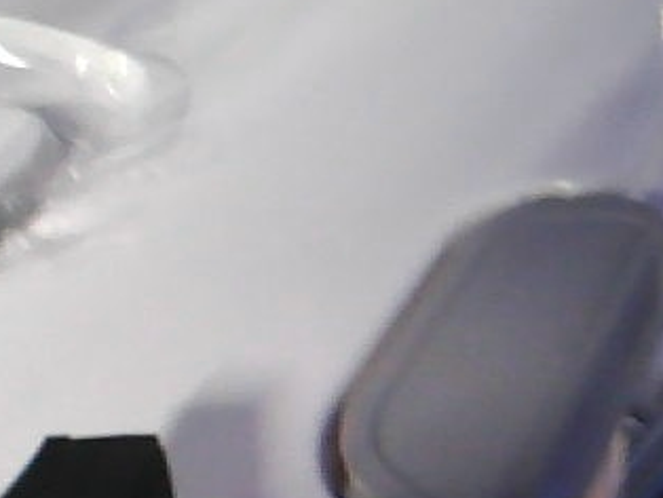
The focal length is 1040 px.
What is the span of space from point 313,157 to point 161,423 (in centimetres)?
6.0

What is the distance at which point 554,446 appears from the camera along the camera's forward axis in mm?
126

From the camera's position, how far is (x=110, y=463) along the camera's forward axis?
0.105 meters

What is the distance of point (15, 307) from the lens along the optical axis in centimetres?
17.6

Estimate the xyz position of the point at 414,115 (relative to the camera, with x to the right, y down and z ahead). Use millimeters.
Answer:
(16, -25, 194)

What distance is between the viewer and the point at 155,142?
0.204 metres

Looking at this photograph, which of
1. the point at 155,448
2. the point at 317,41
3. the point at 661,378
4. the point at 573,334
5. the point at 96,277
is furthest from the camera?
the point at 661,378

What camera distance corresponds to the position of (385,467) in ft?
0.430

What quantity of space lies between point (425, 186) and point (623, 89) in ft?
0.146

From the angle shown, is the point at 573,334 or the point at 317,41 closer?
the point at 573,334

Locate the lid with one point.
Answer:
(300, 47)

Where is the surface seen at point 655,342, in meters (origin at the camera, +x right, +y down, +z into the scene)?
(0.045, 0.013, 0.143)

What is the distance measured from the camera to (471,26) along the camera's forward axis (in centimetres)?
21.0

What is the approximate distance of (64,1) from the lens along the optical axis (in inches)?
9.99

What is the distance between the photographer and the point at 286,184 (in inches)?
7.32

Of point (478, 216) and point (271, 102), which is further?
point (271, 102)

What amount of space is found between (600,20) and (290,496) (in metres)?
0.117

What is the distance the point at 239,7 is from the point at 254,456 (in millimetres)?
127
